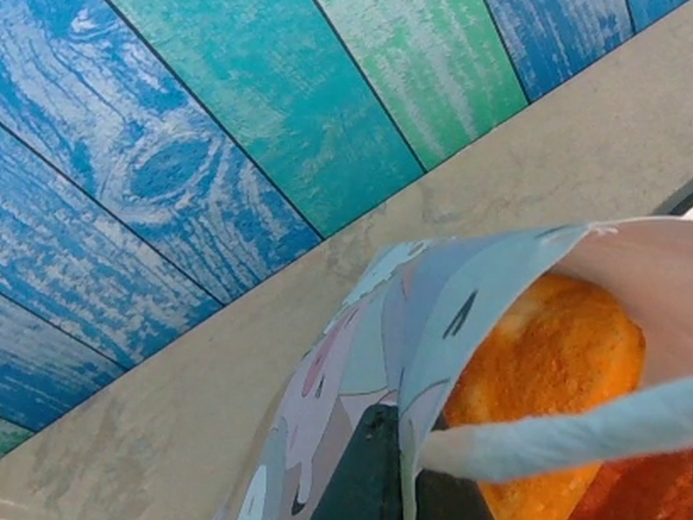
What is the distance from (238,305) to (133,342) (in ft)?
0.312

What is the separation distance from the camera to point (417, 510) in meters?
0.066

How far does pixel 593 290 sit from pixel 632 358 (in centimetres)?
1.9

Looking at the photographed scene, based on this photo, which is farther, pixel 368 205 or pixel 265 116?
pixel 368 205

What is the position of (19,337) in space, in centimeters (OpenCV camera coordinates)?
(-23.4, 5.5, 49.8)

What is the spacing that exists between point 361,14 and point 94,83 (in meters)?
0.165

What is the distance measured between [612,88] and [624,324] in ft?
1.068

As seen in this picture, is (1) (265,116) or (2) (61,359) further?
(2) (61,359)

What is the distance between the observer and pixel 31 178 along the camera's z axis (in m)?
0.418

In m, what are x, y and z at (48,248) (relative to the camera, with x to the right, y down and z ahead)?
(-0.197, -0.009, 0.454)

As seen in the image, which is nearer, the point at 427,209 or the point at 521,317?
the point at 521,317

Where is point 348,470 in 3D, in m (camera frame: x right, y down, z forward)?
(0.000, 0.023, 0.075)

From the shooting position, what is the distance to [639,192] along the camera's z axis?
386mm

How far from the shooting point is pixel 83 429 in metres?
0.516

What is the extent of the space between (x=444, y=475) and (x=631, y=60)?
44.6 centimetres

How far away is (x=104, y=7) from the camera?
0.361 meters

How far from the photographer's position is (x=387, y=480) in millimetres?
72

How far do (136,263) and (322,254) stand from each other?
0.434 feet

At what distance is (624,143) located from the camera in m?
0.410

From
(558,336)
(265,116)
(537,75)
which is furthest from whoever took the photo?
(537,75)

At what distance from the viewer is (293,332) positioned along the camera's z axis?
464mm

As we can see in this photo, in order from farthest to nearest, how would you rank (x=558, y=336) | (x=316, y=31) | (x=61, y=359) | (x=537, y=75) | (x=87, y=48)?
(x=61, y=359) > (x=537, y=75) > (x=316, y=31) > (x=87, y=48) > (x=558, y=336)

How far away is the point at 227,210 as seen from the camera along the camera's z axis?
476 millimetres
